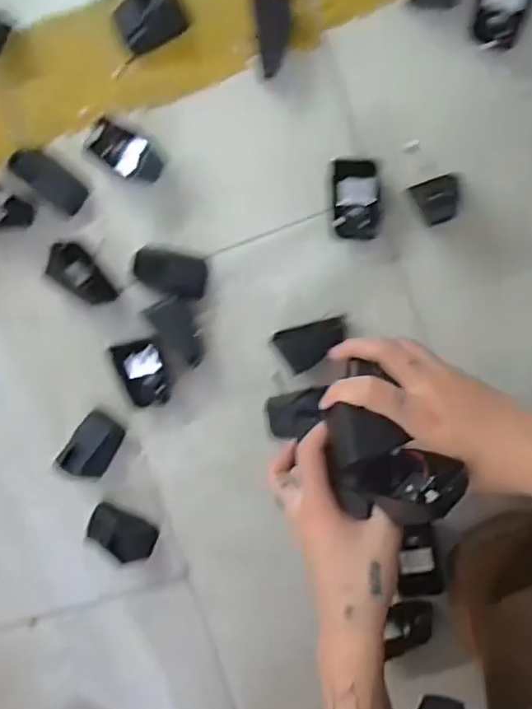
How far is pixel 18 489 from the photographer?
2.004 feet

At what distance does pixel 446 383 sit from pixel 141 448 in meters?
0.34

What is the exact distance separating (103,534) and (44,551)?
6.6 cm

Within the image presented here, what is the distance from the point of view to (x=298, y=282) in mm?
534

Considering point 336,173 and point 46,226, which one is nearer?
point 336,173

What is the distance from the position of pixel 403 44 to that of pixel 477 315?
0.24 meters

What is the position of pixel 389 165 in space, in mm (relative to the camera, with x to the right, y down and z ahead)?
(109, -165, 496)

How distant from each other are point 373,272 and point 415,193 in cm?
7.8

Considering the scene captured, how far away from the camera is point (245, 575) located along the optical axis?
610 millimetres

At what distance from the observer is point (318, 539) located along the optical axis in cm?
37.8

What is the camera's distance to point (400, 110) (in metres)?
0.49

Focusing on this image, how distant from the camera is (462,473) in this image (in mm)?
334

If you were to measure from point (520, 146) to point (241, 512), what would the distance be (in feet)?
1.43

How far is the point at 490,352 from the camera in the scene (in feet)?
1.65

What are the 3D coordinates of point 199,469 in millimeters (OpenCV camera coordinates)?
(-63, 114, 584)

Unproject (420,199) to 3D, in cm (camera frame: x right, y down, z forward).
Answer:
(13.6, -13.5, 49.4)

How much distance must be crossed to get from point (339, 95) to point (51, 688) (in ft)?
2.27

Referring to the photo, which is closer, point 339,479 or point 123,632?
point 339,479

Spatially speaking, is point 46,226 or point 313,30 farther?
point 46,226

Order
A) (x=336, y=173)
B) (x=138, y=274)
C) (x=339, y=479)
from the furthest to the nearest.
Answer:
1. (x=138, y=274)
2. (x=336, y=173)
3. (x=339, y=479)

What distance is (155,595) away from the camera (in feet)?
1.97

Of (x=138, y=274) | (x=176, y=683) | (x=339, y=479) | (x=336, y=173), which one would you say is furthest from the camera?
(x=176, y=683)

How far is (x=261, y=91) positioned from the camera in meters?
0.53
